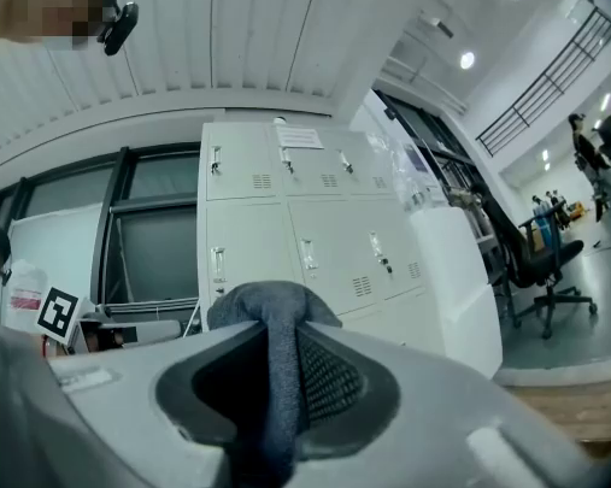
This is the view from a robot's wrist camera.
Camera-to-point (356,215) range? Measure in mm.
approximately 754 millimetres

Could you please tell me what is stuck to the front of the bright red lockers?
The lockers are actually pale grey or off-white rather than red, and a white paper label is stuck near the top.

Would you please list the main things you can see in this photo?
I can see a gripper holding dark grey fabric, a set of lockers, dark-framed windows, an office chair, a black-and-white square marker, a plastic bag and a railing.

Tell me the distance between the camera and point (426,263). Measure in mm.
approximately 798 millimetres

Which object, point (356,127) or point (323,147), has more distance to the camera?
point (356,127)

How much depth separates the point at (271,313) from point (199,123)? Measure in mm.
approximately 1156 millimetres

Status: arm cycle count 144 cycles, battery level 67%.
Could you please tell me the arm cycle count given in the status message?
The arm cycle count is 144 cycles.

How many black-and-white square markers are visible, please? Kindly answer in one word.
One

